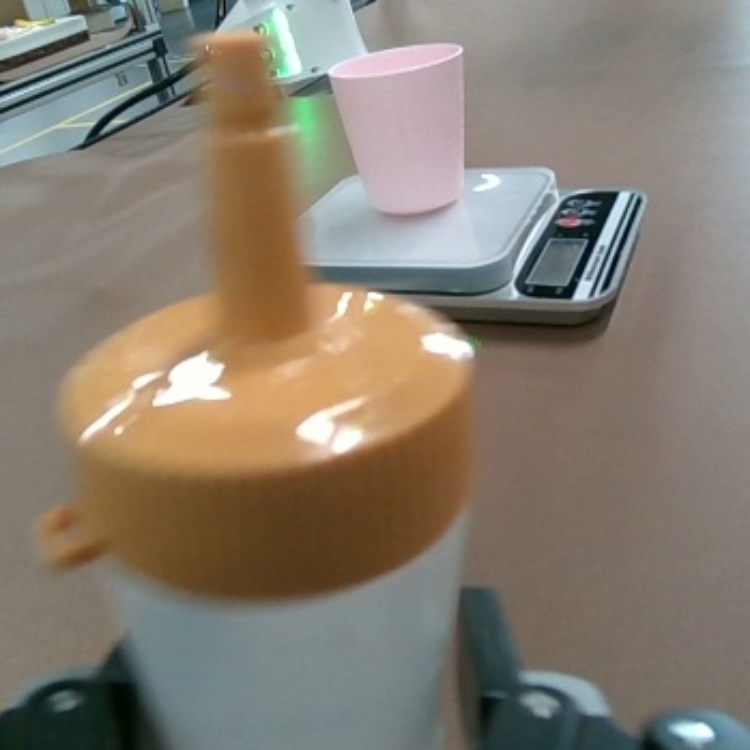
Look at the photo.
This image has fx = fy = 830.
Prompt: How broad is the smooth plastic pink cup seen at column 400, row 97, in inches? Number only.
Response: 2.5

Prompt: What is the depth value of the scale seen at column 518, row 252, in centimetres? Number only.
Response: 44.2

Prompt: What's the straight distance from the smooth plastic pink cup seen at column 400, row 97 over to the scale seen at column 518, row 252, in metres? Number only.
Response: 0.103

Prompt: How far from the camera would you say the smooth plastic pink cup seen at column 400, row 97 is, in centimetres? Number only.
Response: 43.8

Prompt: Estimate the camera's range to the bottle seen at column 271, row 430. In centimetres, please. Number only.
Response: 9.2

